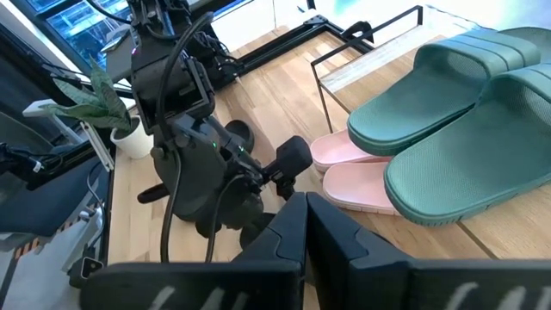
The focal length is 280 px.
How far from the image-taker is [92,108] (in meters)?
0.606

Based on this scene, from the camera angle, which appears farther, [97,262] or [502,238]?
[97,262]

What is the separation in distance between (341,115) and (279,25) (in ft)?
1.625

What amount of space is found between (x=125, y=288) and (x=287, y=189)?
347 millimetres

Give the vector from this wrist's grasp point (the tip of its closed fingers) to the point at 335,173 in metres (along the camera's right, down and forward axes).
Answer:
(0.086, 0.015, 0.382)

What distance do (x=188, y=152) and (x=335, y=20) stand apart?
73.9cm

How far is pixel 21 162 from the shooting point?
2.426ft

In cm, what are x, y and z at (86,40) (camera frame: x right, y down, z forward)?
(-205.4, -120.4, 291.5)

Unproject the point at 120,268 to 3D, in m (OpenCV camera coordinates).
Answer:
(-0.020, 0.014, 0.034)

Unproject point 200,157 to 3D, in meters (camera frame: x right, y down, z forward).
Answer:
(-0.079, 0.002, 0.272)

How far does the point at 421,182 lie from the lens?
0.845ft

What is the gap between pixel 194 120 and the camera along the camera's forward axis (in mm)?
279

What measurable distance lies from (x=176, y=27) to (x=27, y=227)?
4.228 ft

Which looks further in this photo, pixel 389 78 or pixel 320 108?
pixel 320 108

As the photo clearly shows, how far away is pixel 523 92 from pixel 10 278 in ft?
7.420

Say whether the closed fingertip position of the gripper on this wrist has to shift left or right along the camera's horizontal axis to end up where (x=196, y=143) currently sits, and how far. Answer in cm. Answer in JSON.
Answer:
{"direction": "left", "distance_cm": 9.1}

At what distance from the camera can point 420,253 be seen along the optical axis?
1.263 feet

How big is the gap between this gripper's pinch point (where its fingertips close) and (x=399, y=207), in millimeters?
172

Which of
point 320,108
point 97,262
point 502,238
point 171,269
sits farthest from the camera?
point 320,108

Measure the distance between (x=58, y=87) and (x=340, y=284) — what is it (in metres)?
0.788

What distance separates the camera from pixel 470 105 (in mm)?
294

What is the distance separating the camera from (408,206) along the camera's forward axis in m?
0.240

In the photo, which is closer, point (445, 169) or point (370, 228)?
point (445, 169)

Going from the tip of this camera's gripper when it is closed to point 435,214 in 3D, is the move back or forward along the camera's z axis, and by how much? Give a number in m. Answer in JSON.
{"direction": "forward", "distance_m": 0.112}

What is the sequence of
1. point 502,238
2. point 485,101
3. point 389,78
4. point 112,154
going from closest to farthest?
point 502,238
point 485,101
point 389,78
point 112,154

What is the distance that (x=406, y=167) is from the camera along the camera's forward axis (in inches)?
10.63

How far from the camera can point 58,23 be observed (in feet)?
9.210
